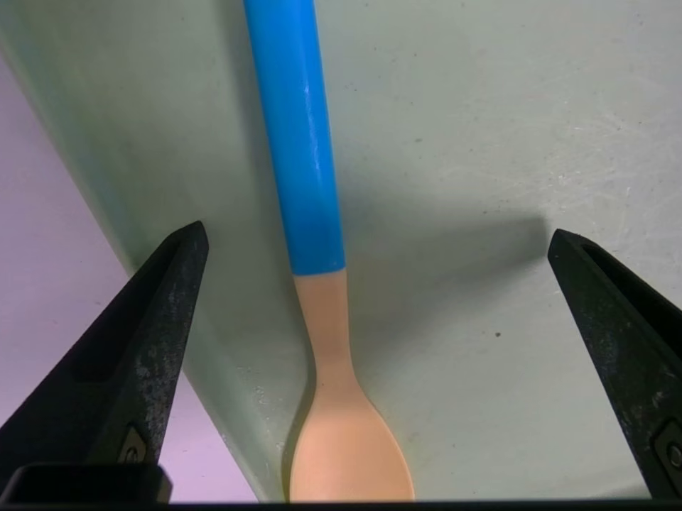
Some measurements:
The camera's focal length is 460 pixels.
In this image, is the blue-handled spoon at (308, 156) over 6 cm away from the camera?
yes
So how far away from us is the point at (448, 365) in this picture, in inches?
The z-distance from the camera to the point at (448, 365) is 5.6 in.
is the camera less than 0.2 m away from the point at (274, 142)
yes
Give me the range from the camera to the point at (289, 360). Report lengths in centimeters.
From the lens, the point at (289, 360) is about 13.9 cm away.
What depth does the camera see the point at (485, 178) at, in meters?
Measured from the camera, the point at (485, 178) is 0.122 m away.
